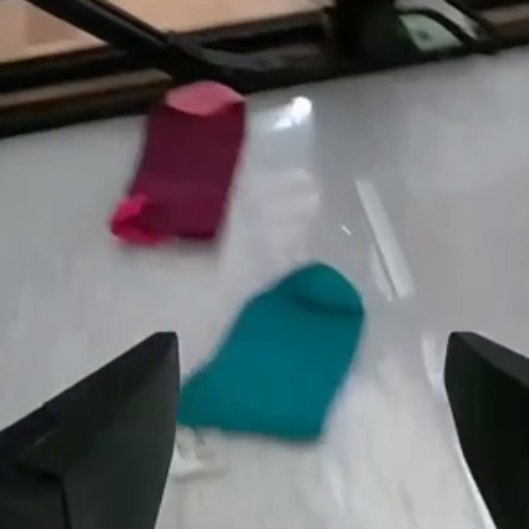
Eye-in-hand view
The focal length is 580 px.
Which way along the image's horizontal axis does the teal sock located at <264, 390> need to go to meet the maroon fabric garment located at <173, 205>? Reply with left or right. left
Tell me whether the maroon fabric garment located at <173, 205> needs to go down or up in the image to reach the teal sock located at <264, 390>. down
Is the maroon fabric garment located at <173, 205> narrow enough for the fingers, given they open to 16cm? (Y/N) Y.
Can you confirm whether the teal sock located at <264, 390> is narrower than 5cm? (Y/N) N.
